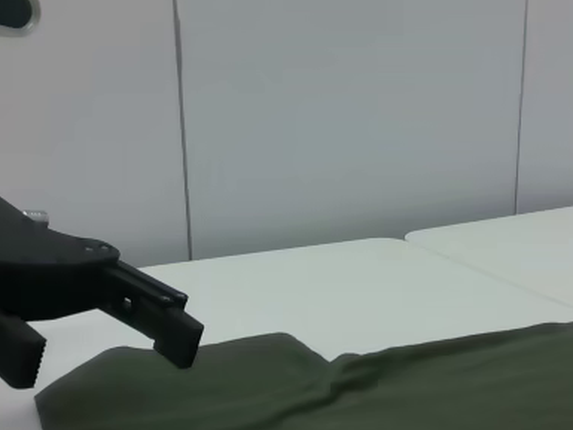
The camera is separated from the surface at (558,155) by 103.3 cm.
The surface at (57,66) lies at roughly 82.5 cm from the camera.
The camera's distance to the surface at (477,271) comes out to 78.6 cm.
